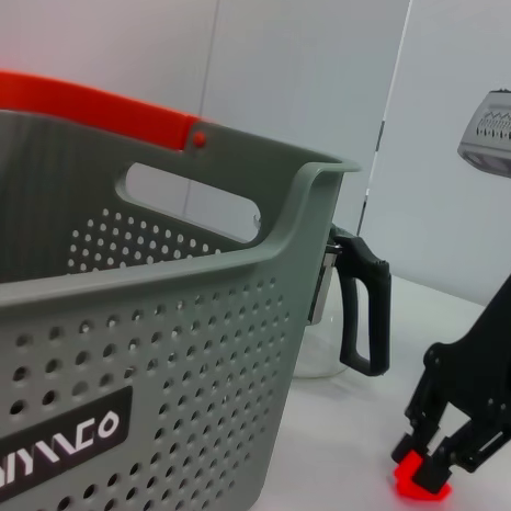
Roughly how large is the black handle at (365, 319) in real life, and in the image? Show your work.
Physical span: about 10.9 cm
Endpoints: (360, 239), (369, 375)
Span in pixels = sqrt((369 - 360)^2 + (375 - 239)^2) = 136 px
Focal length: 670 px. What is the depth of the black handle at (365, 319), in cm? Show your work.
Depth = focal length * physical span / span in pixels = 670 * 10.9 / 136 = 53.7 cm
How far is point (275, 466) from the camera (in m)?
0.41
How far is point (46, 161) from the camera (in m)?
0.44
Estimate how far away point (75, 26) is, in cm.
46.1
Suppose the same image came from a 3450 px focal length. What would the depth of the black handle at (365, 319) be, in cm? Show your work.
Depth = focal length * physical span / span in pixels = 3450 * 10.9 / 136 = 276.5 cm
